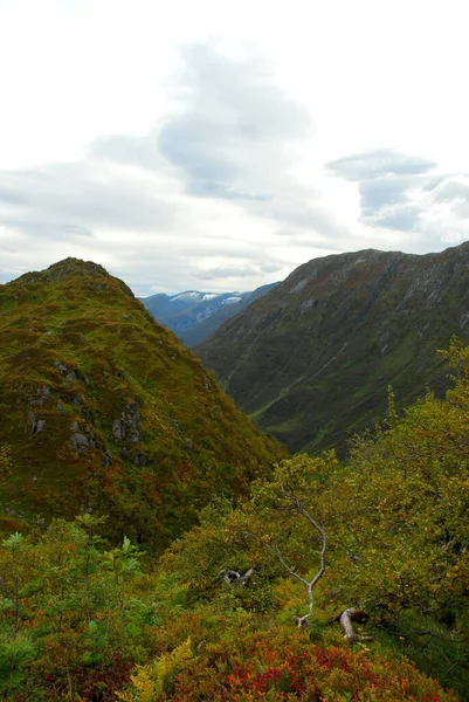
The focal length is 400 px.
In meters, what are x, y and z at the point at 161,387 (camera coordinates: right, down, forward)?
(-12.57, 6.39, 68.56)

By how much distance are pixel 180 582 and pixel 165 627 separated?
9101 mm

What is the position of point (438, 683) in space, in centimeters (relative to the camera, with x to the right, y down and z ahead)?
(485, 793, 942)

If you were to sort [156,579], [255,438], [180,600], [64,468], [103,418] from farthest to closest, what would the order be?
[255,438], [103,418], [64,468], [156,579], [180,600]

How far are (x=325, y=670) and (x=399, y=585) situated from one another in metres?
2.73

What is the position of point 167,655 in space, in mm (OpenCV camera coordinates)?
(-1836, 8392, 10891)

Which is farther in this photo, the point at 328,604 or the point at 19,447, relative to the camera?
the point at 19,447

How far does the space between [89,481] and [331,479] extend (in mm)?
34744

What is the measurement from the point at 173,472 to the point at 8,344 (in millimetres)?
34723

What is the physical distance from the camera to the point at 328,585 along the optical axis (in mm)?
15492

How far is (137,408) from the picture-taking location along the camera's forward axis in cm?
5781

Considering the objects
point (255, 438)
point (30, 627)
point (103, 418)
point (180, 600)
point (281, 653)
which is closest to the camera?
point (281, 653)

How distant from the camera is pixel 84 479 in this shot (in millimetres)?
44125

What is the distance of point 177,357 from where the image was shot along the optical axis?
7956cm

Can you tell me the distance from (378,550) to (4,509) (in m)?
36.8

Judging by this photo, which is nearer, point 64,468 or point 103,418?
point 64,468

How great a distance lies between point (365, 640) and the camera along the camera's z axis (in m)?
11.9

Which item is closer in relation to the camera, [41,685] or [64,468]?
[41,685]

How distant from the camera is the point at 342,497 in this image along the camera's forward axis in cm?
2120

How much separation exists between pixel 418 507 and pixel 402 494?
0.77 meters

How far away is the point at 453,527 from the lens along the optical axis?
42.7ft

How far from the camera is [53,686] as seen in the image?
10.9m

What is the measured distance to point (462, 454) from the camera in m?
15.2
